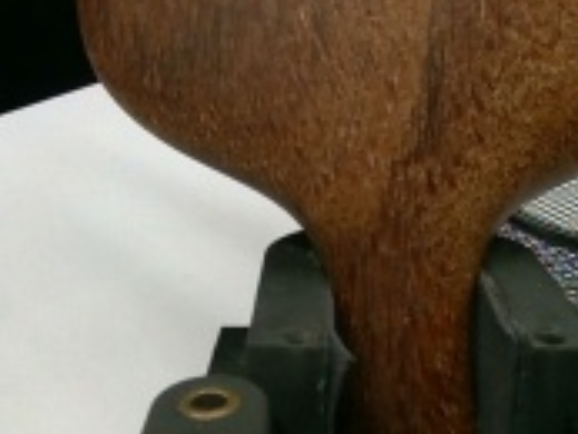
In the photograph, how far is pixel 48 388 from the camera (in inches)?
11.85

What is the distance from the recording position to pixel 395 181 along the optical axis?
89 millimetres

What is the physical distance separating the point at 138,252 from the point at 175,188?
0.214ft

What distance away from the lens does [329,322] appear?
0.080 m

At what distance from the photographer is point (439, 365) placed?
0.088m

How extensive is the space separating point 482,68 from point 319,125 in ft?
0.069

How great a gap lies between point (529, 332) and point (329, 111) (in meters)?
0.036

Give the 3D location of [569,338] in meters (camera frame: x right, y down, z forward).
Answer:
(0.029, 0.013, 0.073)

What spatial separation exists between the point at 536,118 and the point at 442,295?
0.025 meters

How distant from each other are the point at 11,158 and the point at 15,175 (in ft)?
0.080

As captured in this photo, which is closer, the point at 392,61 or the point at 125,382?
the point at 392,61

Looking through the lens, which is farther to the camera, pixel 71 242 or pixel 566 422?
pixel 71 242

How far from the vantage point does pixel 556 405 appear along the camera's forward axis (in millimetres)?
72

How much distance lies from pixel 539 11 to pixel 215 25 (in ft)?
0.129

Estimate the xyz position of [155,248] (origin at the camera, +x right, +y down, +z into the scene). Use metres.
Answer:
(-0.069, 0.017, 0.383)

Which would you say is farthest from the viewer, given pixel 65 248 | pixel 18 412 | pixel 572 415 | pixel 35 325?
pixel 65 248

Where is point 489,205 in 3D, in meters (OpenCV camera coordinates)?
(0.025, -0.001, 0.089)

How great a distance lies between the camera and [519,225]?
224 millimetres

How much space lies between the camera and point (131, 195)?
0.430m

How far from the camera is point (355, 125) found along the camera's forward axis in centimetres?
9.0

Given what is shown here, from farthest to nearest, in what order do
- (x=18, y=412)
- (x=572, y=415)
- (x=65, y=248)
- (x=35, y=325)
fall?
(x=65, y=248) → (x=35, y=325) → (x=18, y=412) → (x=572, y=415)

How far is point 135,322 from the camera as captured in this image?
0.335 m

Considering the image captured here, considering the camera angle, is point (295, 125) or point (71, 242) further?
point (71, 242)
